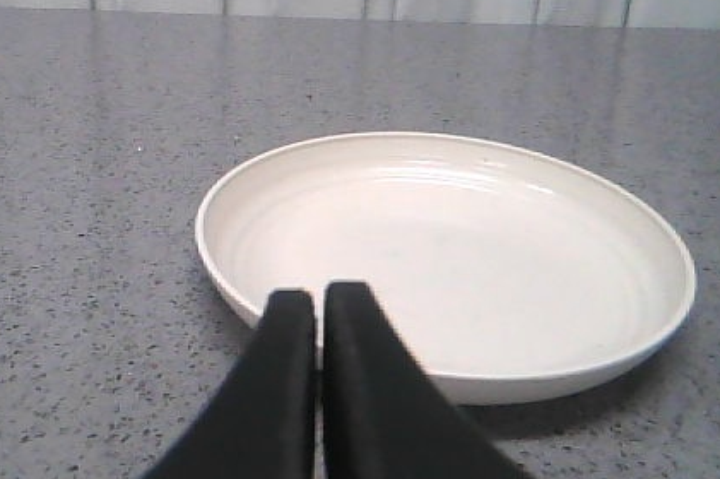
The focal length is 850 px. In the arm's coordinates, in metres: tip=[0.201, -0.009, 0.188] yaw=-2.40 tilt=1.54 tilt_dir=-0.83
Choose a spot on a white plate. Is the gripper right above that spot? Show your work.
White plate: at (445, 257)
Spot straight below the gripper: below the image
Error right in the image ≈ 0.066 m
Error up in the image ≈ 0.217 m
Image right, in the arm's axes = (cos(yaw), sin(yaw)) = (cos(-2.40), sin(-2.40)) = (-0.737, -0.675)
Image up, in the arm's axes = (-sin(yaw), cos(yaw)) = (0.675, -0.737)
Move = error right × image right + error up × image up = 0.066 × (-0.737, -0.675) + 0.217 × (0.675, -0.737) = (0.098, -0.204) m
Target = tip + move = (0.201, -0.009) + (0.098, -0.204) = (0.299, -0.213) m
Length of the move = √(0.098² + (-0.204)²) = 0.226 m
Lined up (within 0.02 m)? 0.226 ≥ 0.02, so no
